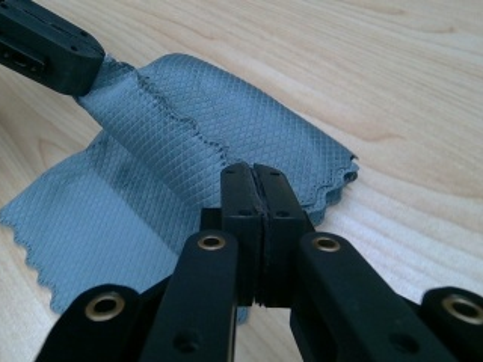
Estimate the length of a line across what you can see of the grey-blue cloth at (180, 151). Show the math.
Actual size: about 15.2 cm
Opposite edges: (0, 222), (288, 110)
Size in the image = sqrt((288 - 0)^2 + (222 - 110)^2) = 309 px
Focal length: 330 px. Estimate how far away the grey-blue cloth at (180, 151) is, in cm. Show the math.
Distance from the camera = focal length * actual size / size in the image = 330 * 15.2 / 309 = 16.2 cm
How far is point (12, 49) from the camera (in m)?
0.124
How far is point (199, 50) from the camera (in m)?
0.221
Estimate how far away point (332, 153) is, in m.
0.133
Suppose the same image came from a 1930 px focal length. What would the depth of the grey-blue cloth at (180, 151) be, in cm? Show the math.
Distance from the camera = focal length * actual size / size in the image = 1930 * 15.2 / 309 = 94.9 cm
